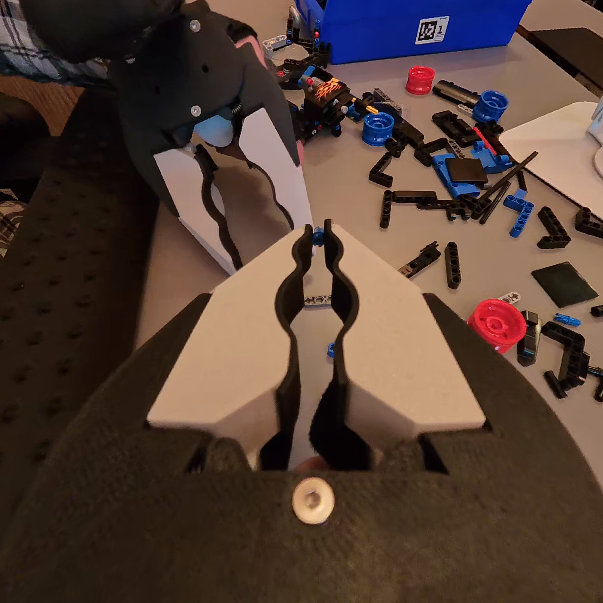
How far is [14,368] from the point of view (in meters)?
0.212

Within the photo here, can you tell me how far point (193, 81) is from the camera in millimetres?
186

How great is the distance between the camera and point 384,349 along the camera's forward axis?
0.079 meters

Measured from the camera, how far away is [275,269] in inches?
4.09

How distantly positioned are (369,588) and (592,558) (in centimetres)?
3.2

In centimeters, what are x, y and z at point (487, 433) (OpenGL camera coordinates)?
(3.4, -2.3, -6.4)

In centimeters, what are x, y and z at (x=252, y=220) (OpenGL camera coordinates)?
(-4.1, 7.2, -29.1)

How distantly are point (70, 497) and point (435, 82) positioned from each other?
499 mm

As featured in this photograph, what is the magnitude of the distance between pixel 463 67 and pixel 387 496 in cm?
53.4

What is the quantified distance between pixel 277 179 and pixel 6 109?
51.0cm

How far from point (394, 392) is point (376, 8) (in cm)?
47.4

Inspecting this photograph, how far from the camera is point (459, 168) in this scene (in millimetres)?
299

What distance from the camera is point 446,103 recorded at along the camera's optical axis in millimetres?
372

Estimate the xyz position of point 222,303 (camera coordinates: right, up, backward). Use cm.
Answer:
(-2.0, 0.1, -9.3)

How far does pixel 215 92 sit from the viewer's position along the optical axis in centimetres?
18.9

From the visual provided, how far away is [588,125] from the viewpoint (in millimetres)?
336

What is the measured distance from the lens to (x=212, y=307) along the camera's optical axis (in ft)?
0.300
